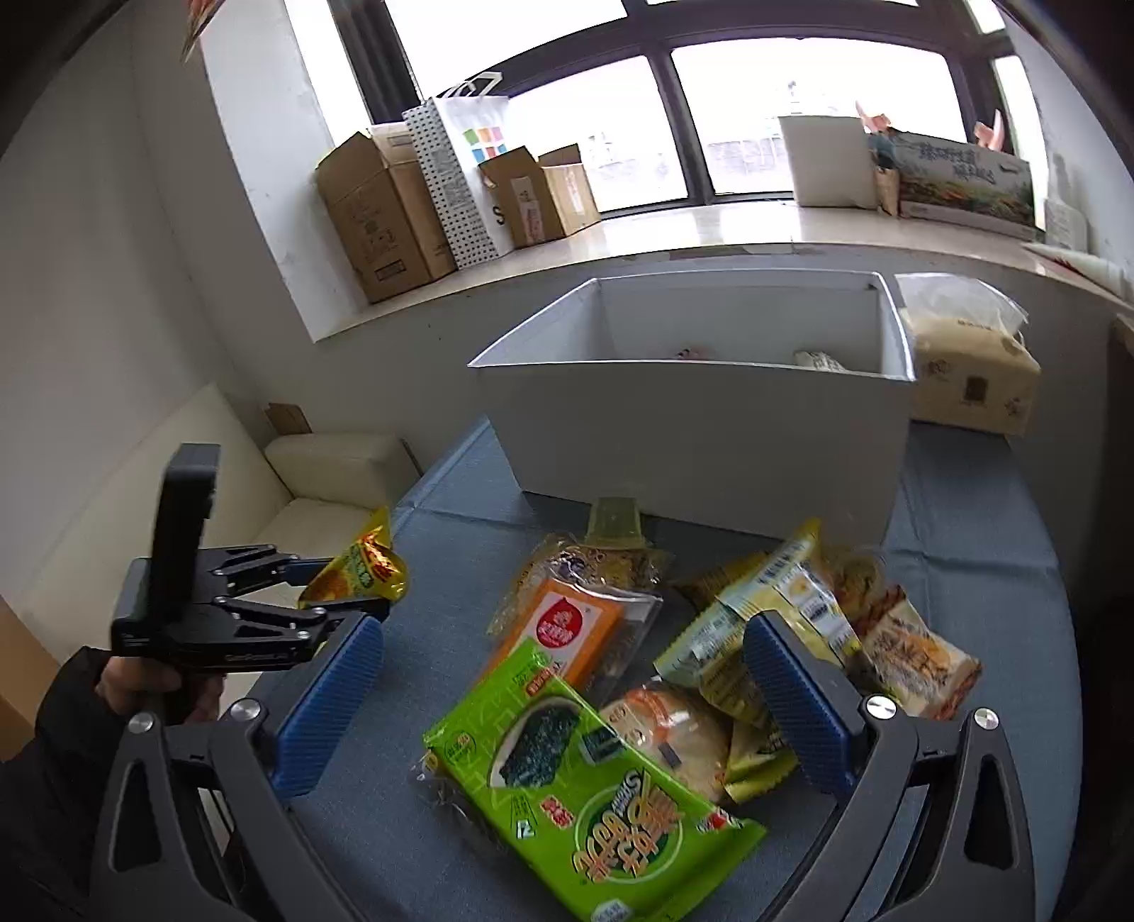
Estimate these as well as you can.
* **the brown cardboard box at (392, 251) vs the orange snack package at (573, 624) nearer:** The orange snack package.
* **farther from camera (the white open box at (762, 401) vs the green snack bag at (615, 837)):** The white open box.
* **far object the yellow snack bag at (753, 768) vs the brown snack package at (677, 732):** The brown snack package.
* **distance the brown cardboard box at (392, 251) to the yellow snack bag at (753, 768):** 0.999m.
